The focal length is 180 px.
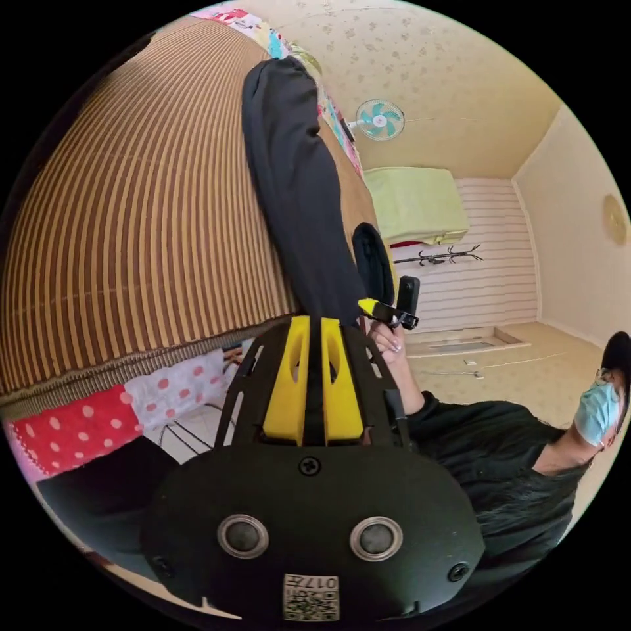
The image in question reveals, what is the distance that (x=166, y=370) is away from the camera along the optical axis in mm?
108

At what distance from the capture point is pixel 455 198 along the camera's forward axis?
1451 millimetres

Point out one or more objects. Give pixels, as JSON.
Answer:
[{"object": "striped mat", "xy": [137, 216]}, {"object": "fan", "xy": [378, 120]}]

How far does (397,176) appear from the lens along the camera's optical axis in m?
1.541

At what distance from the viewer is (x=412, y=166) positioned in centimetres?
146.3

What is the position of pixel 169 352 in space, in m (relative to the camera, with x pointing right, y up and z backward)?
(-0.108, -0.022, -0.108)

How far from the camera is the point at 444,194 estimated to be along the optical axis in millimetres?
1474

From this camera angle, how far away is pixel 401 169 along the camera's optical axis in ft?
4.933

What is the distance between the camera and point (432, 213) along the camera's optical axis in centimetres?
158.0

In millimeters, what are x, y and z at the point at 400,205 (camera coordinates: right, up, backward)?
(883, 1254, -1639)

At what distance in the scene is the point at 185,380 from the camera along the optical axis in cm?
12.5
